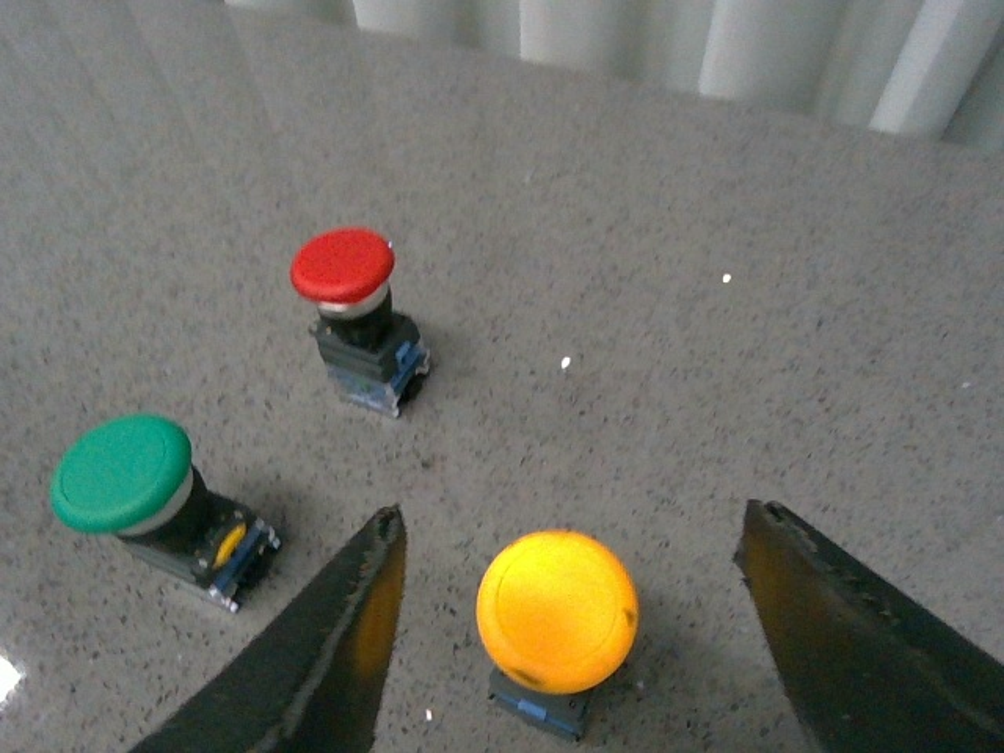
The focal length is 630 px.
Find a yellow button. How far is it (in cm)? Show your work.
Location: (557, 612)
Opposite edges: (476, 612), (639, 612)
Span in the image = 639 - 476 = 163 px
Actual span ~ 3.9 cm
Distance = focal length * actual span / span in the image = 630 * 3.9 / 163 = 15.1 cm
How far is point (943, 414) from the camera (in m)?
0.263
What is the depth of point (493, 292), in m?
0.322
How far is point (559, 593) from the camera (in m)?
0.149
